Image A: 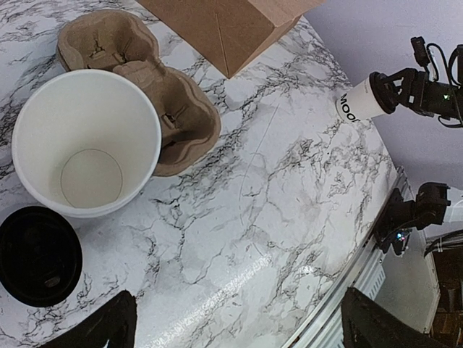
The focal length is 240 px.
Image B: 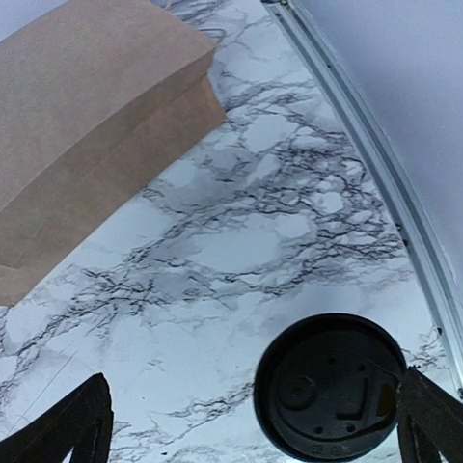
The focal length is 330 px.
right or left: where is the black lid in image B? right
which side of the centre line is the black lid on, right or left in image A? left
